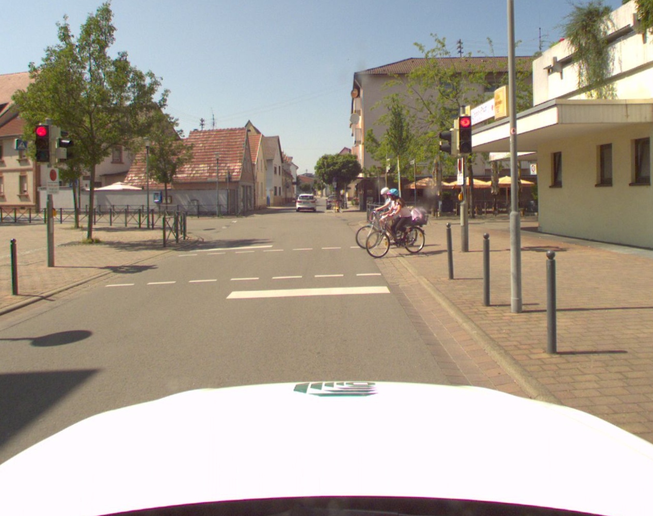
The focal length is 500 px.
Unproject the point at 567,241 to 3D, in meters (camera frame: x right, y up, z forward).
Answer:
(5.76, 0.41, 12.04)

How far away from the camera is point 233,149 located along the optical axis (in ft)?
144

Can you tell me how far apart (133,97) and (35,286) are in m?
10.5

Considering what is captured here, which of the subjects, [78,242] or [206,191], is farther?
[206,191]

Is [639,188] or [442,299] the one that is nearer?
[442,299]

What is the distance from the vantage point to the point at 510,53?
5619 millimetres

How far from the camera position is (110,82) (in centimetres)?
1474

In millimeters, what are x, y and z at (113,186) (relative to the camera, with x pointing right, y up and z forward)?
(-18103, 6047, 42000)

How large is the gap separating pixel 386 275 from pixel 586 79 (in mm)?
7572

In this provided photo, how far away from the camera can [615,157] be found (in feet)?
37.6

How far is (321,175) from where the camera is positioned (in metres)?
43.3

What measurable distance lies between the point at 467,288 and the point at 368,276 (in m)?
2.01

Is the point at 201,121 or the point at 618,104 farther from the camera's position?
the point at 201,121

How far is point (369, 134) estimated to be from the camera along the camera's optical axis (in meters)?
38.9

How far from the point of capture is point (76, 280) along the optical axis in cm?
944

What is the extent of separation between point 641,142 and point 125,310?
11.0 metres

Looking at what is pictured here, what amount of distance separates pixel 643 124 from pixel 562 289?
19.4ft

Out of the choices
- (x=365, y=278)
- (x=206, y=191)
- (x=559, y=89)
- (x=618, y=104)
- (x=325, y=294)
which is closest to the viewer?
(x=325, y=294)

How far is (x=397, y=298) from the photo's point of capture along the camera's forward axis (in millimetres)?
7061

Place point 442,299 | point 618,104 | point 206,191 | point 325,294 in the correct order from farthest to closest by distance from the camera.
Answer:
point 206,191, point 618,104, point 325,294, point 442,299

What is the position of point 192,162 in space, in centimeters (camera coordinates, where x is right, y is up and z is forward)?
(-1088, 767, 3977)

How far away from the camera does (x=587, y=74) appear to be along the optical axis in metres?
11.6

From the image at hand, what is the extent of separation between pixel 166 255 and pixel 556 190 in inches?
434
